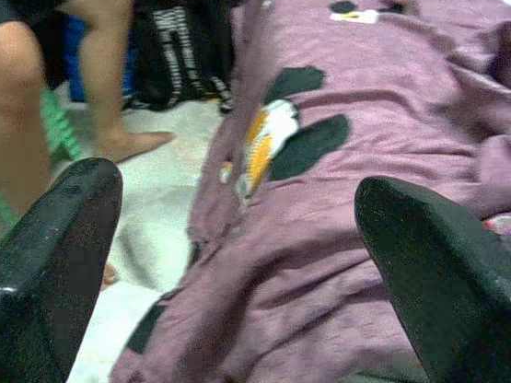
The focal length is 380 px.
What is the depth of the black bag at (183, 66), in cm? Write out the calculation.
Real size ≈ 31.2 cm
Opposite edges: (182, 101), (185, 3)
Apparent size = √((185 - 182)² + (101 - 3)²) = 98 px
Depth = focal length · real size / apparent size = 380 · 31.2 / 98 = 121.0 cm
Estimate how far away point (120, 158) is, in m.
1.054
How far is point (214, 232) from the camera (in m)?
0.812
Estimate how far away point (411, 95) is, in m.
0.418
